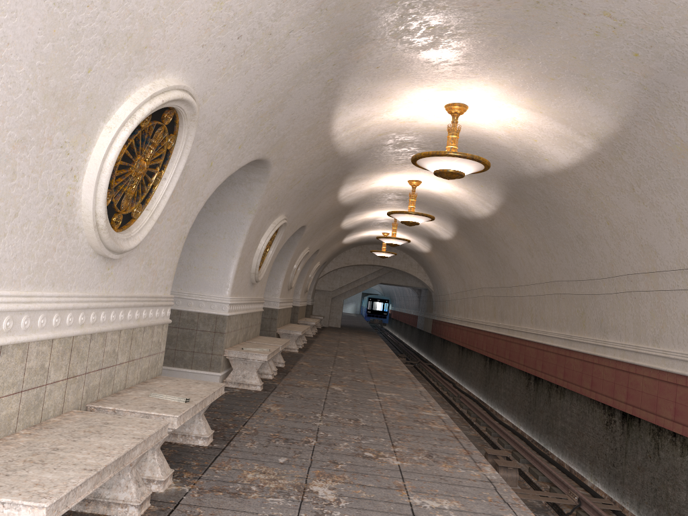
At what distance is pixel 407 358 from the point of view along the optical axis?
28.9 m

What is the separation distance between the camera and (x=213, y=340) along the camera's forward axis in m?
8.14

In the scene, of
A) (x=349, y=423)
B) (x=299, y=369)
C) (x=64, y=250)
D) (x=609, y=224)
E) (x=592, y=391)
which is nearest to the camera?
(x=64, y=250)

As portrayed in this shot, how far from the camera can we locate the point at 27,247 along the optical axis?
2.94m

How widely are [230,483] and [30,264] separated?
2.11 meters

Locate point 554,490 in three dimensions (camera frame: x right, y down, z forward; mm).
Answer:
(2977, 3281, 8422)

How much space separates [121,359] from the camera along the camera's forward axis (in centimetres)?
442

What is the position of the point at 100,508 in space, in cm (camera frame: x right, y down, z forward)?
(-139, 143, 340)

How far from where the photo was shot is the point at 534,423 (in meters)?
12.2

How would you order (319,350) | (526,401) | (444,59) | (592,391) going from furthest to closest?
(319,350)
(526,401)
(592,391)
(444,59)

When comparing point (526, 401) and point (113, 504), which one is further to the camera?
point (526, 401)

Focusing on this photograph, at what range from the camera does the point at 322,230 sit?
1551cm

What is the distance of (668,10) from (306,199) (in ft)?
22.4

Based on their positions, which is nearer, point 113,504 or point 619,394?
point 113,504

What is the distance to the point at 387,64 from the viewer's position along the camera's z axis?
239 inches

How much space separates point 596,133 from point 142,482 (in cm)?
595

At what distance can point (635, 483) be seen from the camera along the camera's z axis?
7.89 m

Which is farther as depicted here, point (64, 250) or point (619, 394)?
point (619, 394)

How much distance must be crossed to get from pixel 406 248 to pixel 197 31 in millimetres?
21907

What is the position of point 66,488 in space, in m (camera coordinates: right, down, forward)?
(-1.10, 0.92, 2.37)

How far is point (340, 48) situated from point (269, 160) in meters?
1.92

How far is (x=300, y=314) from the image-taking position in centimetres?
2110

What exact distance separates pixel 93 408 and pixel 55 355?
0.65m
